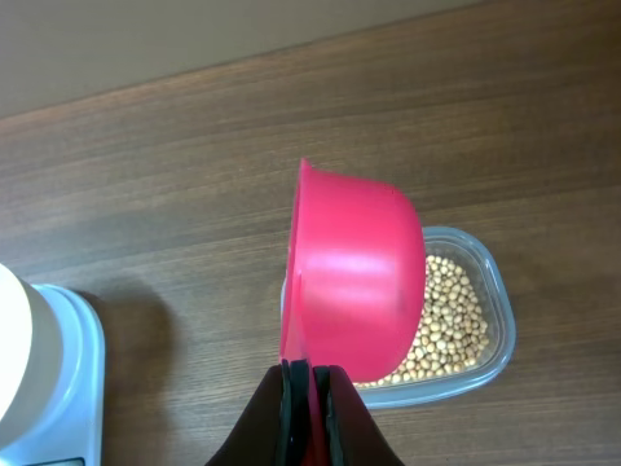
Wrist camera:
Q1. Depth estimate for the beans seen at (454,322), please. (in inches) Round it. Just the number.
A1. 13

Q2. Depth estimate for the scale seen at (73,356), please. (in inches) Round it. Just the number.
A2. 14

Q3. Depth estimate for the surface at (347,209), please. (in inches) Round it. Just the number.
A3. 6

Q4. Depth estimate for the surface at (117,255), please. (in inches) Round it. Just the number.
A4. 17

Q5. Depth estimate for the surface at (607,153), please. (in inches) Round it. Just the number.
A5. 16

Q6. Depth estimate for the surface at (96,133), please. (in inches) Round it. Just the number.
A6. 20

